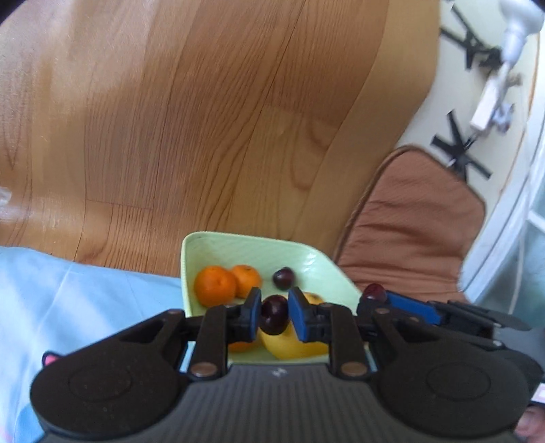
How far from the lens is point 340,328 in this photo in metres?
0.085

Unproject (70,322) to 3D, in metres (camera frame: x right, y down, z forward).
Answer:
(-0.172, 0.073, 0.147)

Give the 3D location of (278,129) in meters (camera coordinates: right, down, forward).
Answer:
(-0.001, -0.106, 0.243)

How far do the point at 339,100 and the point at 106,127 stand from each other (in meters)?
0.238

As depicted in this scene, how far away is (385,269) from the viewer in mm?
375

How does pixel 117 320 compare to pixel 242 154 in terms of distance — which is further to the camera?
pixel 242 154

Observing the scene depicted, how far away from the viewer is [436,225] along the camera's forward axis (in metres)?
0.365

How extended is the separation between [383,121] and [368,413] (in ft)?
0.956

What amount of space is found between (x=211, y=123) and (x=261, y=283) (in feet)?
0.559

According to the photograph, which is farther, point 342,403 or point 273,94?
point 273,94

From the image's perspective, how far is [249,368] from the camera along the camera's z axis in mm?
61

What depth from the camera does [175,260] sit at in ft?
0.892

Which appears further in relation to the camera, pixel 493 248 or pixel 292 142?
pixel 493 248

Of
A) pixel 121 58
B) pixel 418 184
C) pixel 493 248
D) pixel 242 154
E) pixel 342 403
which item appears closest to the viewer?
pixel 342 403

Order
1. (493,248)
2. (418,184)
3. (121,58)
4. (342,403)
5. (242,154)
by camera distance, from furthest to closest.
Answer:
(493,248) > (418,184) > (242,154) > (121,58) > (342,403)

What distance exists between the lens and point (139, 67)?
6.63 inches

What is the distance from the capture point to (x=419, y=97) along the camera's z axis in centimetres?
23.6

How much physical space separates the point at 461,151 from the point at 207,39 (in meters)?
0.398

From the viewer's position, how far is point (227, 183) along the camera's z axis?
0.882ft

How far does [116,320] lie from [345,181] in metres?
0.291

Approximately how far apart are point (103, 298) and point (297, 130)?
25.3cm

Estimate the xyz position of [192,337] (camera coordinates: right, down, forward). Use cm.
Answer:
(-3.4, 4.1, 9.0)

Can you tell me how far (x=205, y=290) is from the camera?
0.713 feet
